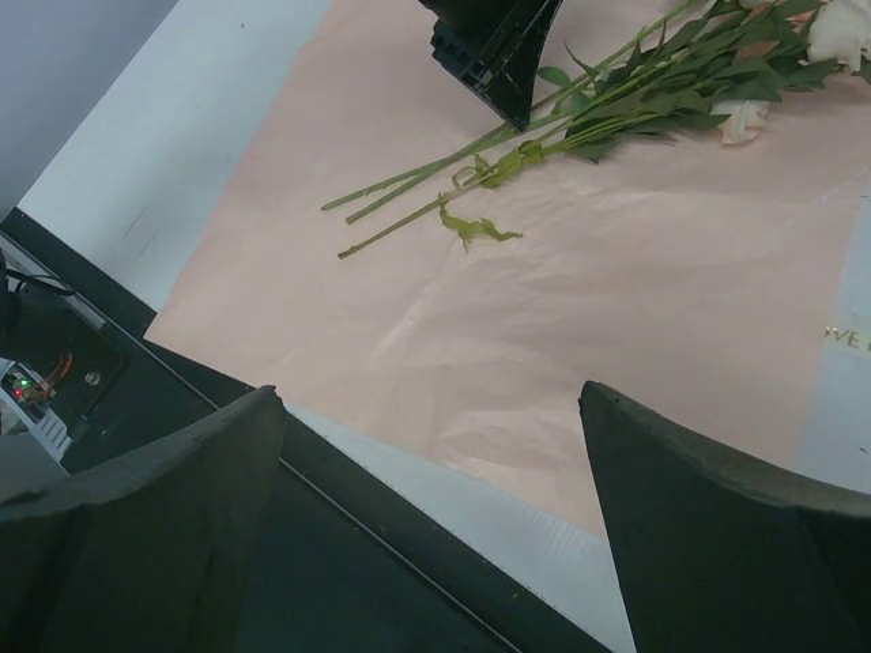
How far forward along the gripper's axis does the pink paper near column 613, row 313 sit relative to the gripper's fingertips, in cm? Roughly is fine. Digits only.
17
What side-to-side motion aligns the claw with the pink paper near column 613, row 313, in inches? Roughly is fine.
5 to the right
